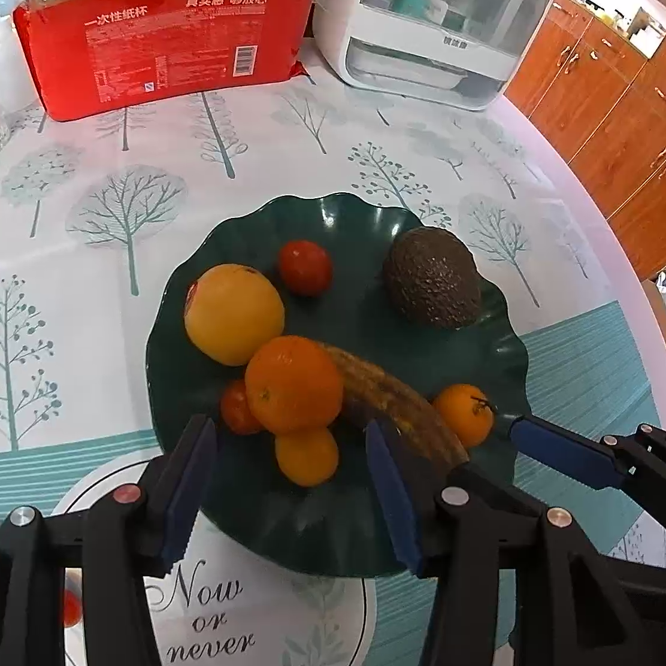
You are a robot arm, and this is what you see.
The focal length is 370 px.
The breadth of the tomato at (303, 262) is about 3.3 cm.
The orange at (293, 381) is roughly 4.2 cm across.
Between the avocado and the orange at (293, 381), the more distant from the lens is the avocado.
From the lens, the tomato at (303, 262) is about 22.0 cm away.
